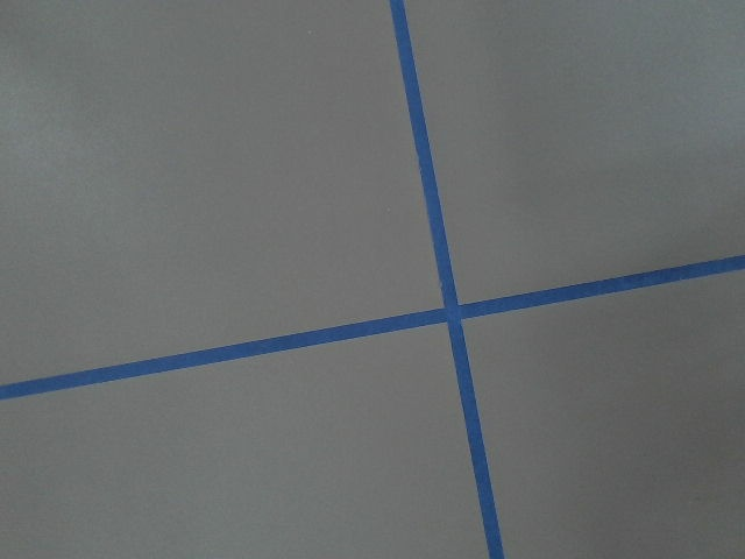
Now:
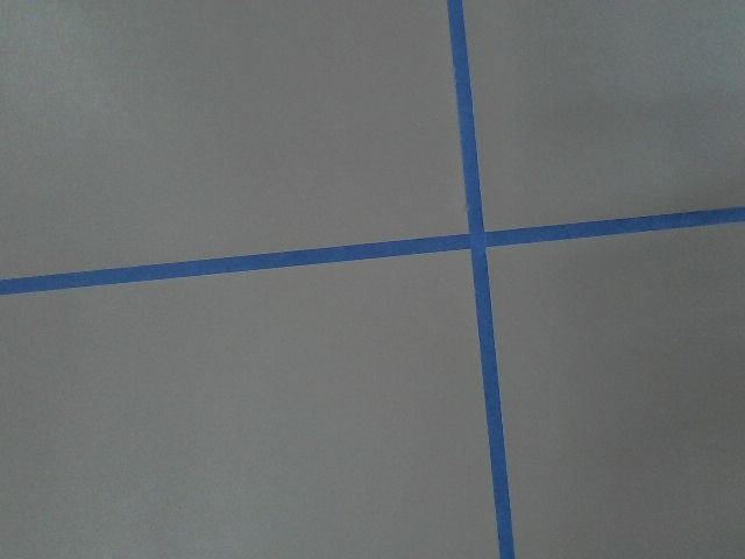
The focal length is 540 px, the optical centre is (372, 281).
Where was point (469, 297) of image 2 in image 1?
[450, 368]
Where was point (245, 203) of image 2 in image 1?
[232, 295]
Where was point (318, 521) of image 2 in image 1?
out of view
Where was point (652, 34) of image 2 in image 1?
[597, 111]
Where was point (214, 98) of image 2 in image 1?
[198, 200]
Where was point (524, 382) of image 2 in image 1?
[509, 446]
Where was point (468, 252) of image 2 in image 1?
[445, 325]
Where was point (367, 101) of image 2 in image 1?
[339, 193]
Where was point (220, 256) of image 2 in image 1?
[212, 347]
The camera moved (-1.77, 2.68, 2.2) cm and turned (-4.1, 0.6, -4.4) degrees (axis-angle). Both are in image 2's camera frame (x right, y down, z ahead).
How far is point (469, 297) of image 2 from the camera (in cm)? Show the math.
Match in image 1: (450, 368)
Lens distortion: small
With the camera's turn undone = (450, 368) rotated by (4.1, -0.6, 4.4) degrees = (438, 334)
Disparity in y = 334 − 297 = 37 px
Pixels from centre = 334 − 281 = 53 px
Depth = (focal length × move down − pixels from centre × move ahead) / disparity = (540 × 2.68 − 53 × 2.2) / 37 = (1447.2 − 116.6) / 37 = 1330.6 / 37 = 36.0 cm
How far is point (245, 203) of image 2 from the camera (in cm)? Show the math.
Match in image 1: (232, 295)
Lens distortion: small
With the camera's turn undone = (232, 295) rotated by (4.1, -0.6, 4.4) degrees = (227, 245)
Disparity in y = 245 − 203 = 42 px
Pixels from centre = 245 − 281 = -36 px
Depth = (focal length × move down − pixels from centre × move ahead) / disparity = (540 × 2.68 − (-36) × 2.2) / 42 = (1447.2 − (-79.2)) / 42 = 1526.4 / 42 = 36.3 cm
